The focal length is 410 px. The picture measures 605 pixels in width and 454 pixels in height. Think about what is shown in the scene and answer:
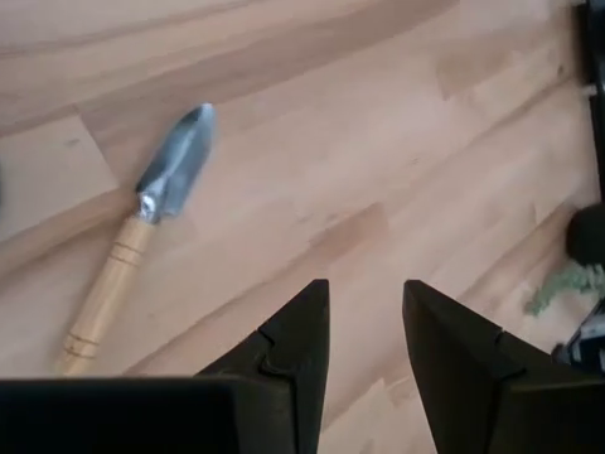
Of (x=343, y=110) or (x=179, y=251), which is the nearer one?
(x=179, y=251)

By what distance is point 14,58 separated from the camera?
0.202m

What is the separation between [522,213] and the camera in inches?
17.36

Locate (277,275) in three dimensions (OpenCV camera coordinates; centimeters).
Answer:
(-1.7, 3.4, 28.6)

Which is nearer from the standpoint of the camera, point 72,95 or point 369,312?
point 72,95

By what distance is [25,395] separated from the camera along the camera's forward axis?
0.037 meters

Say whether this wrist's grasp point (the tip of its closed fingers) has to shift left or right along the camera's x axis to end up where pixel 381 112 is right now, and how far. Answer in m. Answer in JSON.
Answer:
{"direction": "right", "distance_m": 0.045}

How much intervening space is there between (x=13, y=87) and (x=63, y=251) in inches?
3.21

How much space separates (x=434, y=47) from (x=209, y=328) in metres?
0.290

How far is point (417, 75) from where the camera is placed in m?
0.337

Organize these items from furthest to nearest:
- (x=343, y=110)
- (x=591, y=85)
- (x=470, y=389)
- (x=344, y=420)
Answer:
(x=591, y=85) > (x=344, y=420) > (x=343, y=110) > (x=470, y=389)

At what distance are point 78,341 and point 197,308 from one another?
67mm

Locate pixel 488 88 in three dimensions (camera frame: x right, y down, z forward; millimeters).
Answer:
(183, -136, 388)

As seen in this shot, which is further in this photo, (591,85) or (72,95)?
(591,85)

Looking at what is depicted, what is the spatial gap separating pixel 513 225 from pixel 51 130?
1.391 ft

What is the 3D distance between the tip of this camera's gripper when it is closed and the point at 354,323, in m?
0.228

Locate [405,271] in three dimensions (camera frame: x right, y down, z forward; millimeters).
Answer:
(90, 39, 352)

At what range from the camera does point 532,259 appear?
46.2 centimetres

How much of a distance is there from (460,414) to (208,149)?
0.215m

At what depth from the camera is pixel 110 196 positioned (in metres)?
0.228

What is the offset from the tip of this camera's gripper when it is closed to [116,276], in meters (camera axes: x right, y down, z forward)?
(-0.114, 0.006, 0.109)

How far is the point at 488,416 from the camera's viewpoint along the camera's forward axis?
0.058 metres

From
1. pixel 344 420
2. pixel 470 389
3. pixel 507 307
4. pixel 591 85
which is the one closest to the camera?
pixel 470 389

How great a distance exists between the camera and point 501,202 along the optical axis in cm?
41.7

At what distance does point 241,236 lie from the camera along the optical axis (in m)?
0.269

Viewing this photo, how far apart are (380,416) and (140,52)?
330mm

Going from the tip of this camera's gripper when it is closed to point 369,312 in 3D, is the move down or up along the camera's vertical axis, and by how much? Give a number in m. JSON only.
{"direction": "down", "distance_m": 0.050}
